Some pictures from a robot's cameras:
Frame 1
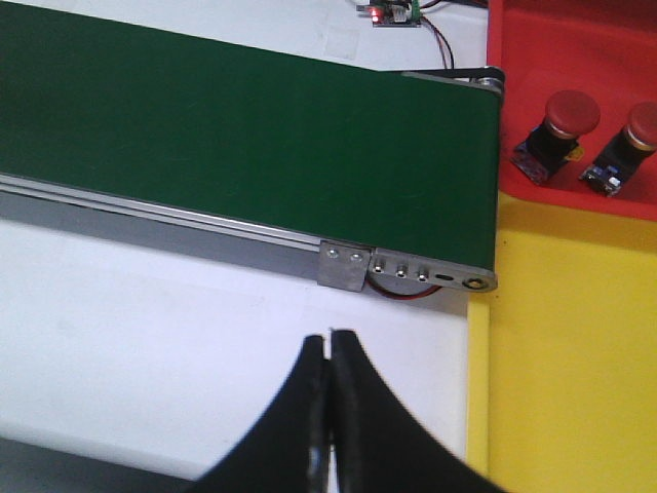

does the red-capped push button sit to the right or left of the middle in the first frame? Right
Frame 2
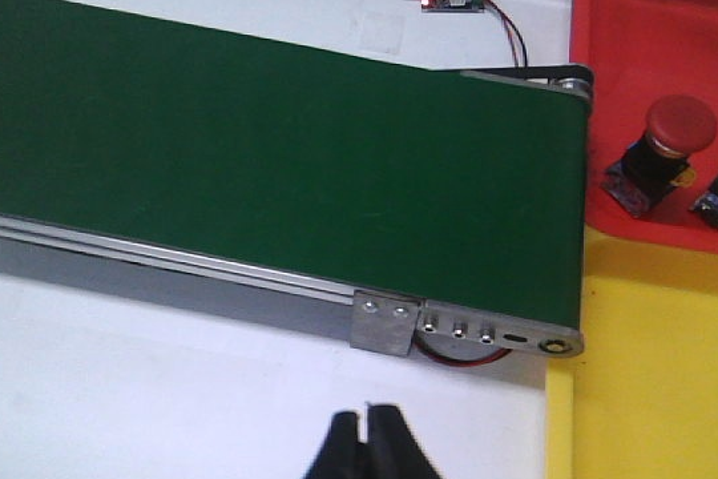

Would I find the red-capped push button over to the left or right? Right
